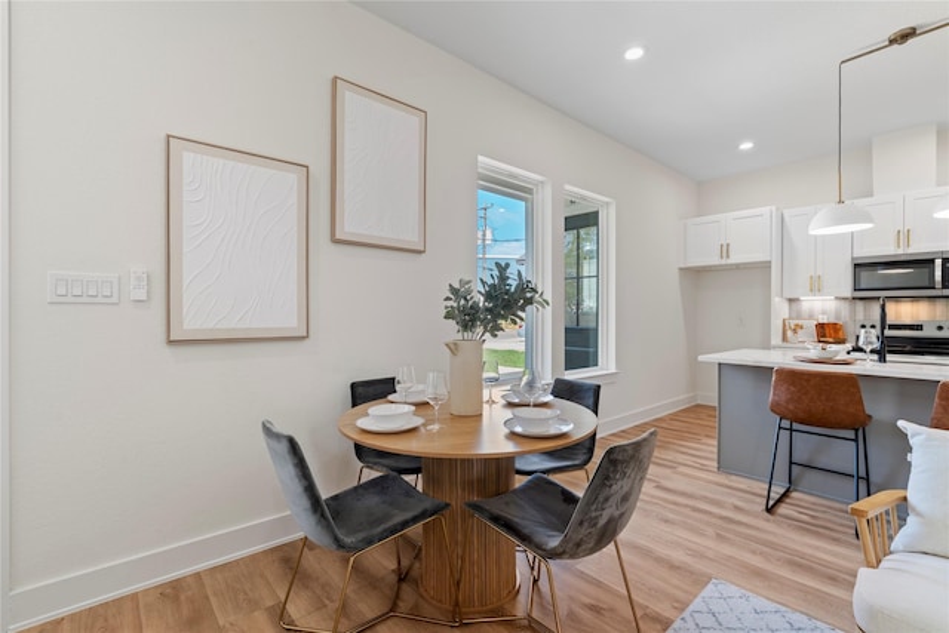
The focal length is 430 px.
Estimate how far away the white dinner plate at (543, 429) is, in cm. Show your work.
Edges: (504, 427), (572, 429)
Actual span ≈ 25.3 cm
Span in the image = √((572 - 504)² + (429 - 427)²) = 68 px
Distance from the camera = focal length × actual span / span in the image = 430 × 25.3 / 68 = 160.0 cm
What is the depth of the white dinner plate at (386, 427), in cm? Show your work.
Edges: (355, 424), (423, 423)
Actual span ≈ 26.5 cm
Span in the image = √((423 - 355)² + (424 - 423)²) = 68 px
Distance from the camera = focal length × actual span / span in the image = 430 × 26.5 / 68 = 167.6 cm
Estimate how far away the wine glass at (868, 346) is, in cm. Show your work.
Edges: (868, 326), (867, 362)
Actual span ≈ 23.4 cm
Span in the image = √((868 - 867)² + (362 - 326)²) = 36 px
Distance from the camera = focal length × actual span / span in the image = 430 × 23.4 / 36 = 279.5 cm
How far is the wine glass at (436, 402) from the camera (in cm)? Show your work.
Edges: (435, 371), (435, 430)
Actual span ≈ 25.0 cm
Span in the image = 430 - 371 = 59 px
Distance from the camera = focal length × actual span / span in the image = 430 × 25.0 / 59 = 182.2 cm
